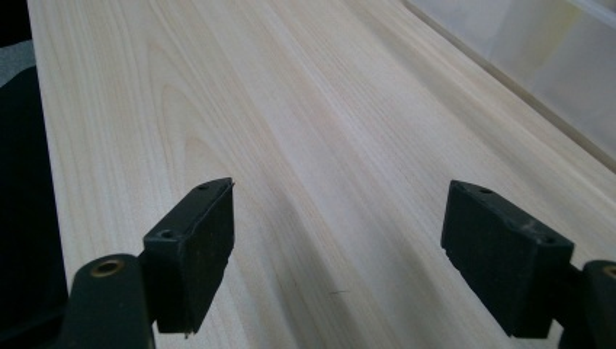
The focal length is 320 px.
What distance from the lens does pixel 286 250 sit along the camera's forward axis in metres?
0.129

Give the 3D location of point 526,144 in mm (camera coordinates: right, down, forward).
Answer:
(97, -13, 139)

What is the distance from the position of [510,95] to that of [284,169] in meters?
0.115

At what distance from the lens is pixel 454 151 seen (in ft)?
0.462

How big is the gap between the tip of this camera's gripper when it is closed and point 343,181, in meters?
0.029

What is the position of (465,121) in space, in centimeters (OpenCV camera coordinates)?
(7.4, -2.5, 14.8)

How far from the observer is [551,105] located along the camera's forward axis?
0.447 feet

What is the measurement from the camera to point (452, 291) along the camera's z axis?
4.53 inches

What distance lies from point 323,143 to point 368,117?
0.026 metres

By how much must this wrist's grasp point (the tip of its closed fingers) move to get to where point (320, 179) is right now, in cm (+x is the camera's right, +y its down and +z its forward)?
(-0.3, -0.4, 3.0)

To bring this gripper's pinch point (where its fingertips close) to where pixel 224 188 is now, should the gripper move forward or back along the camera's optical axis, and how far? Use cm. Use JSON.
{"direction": "back", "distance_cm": 2.3}

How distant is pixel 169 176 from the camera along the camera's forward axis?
152 millimetres

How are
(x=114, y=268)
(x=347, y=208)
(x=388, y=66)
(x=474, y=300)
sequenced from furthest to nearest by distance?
(x=388, y=66)
(x=347, y=208)
(x=474, y=300)
(x=114, y=268)

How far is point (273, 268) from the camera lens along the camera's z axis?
127 millimetres

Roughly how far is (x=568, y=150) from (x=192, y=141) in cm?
17.3

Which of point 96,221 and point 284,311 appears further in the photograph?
point 96,221

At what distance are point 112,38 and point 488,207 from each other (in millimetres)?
237

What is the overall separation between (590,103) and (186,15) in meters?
0.224

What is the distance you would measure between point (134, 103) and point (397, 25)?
0.157 metres

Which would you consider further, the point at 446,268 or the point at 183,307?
the point at 446,268

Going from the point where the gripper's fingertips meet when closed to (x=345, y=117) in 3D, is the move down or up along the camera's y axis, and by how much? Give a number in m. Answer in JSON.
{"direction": "up", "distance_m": 0.035}

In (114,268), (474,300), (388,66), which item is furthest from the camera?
(388,66)

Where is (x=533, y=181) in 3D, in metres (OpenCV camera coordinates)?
(0.094, 0.003, 0.130)

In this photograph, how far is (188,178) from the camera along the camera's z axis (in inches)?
5.94

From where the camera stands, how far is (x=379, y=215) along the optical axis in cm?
13.1

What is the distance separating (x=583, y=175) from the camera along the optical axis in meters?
0.129

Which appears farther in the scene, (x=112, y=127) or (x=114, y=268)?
(x=112, y=127)
